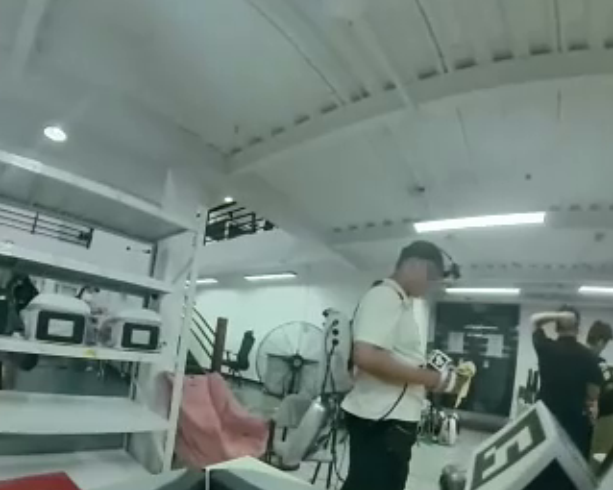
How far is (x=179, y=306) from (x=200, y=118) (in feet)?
5.37

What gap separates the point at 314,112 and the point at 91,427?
105.23 inches

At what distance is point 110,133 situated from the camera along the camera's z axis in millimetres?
2045

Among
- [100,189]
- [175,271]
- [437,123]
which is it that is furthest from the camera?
[437,123]

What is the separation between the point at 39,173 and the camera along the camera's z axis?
1.04 metres

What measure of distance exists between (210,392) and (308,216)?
8.988ft

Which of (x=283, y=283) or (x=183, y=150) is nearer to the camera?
(x=183, y=150)

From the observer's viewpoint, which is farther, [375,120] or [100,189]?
[375,120]

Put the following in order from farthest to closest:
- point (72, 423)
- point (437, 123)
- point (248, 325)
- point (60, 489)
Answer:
point (248, 325)
point (437, 123)
point (72, 423)
point (60, 489)

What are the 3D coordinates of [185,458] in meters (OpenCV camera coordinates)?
(-0.737, 1.412, 1.464)

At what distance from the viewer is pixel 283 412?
206.6cm

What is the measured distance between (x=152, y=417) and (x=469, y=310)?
22.019 feet

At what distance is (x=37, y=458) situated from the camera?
953 mm

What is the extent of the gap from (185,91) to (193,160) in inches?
26.37

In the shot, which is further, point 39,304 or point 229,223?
point 229,223

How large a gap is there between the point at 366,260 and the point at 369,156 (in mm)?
2913

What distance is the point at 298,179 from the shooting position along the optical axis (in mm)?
3385

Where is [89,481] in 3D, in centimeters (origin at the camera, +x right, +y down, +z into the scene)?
(-119.4, 134.8, 98.0)

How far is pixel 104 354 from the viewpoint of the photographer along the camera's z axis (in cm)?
111.3

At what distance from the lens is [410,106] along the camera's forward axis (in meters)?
1.96

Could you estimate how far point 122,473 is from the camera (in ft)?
3.95

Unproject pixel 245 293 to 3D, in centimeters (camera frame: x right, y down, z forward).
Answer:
(-131.8, 102.9, 627.4)

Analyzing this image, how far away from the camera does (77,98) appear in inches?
69.29
